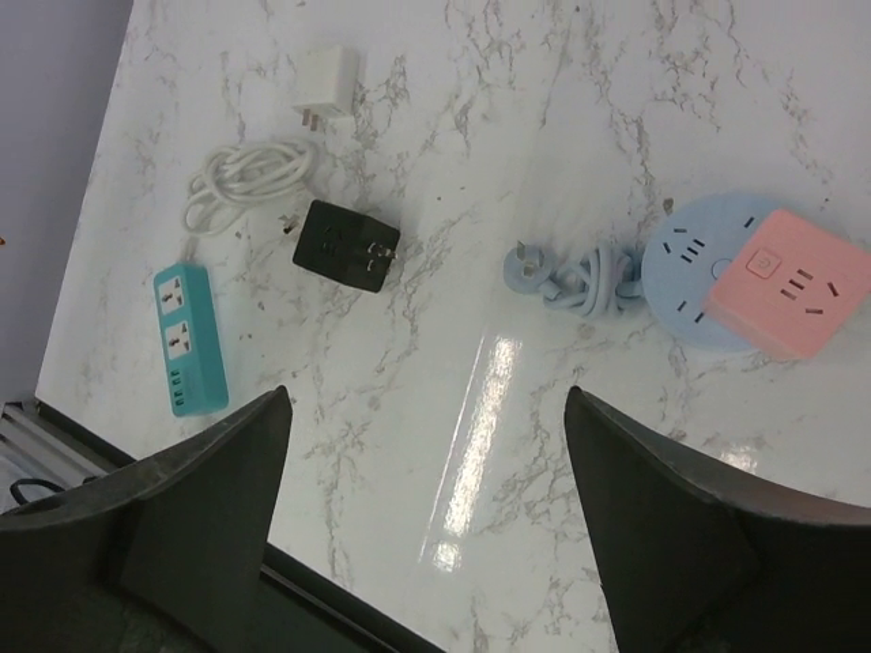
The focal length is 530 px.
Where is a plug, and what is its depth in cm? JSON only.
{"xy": [324, 68], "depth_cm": 49.1}
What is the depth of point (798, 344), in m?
0.27
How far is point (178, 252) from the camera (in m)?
0.60
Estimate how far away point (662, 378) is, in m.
0.38
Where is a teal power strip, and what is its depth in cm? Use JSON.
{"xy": [183, 291], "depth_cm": 55.1}
